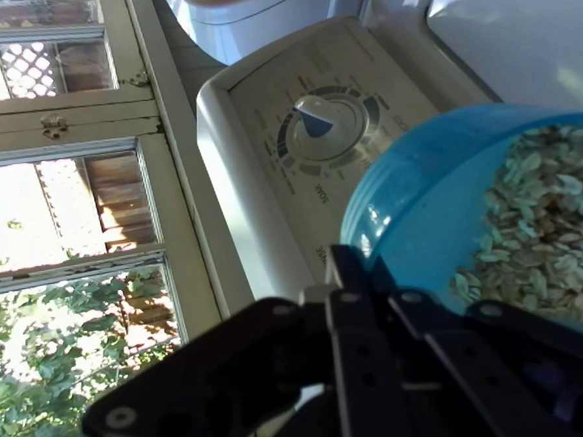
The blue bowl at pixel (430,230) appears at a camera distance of 20 centimetres.
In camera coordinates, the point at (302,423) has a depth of 9 centimetres.
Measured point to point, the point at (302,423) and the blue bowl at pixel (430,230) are 13 centimetres apart.
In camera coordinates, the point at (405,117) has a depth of 40 centimetres.
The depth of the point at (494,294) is 20 centimetres.
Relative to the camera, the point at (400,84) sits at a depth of 42 centimetres.
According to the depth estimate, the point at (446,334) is 11 centimetres from the camera.
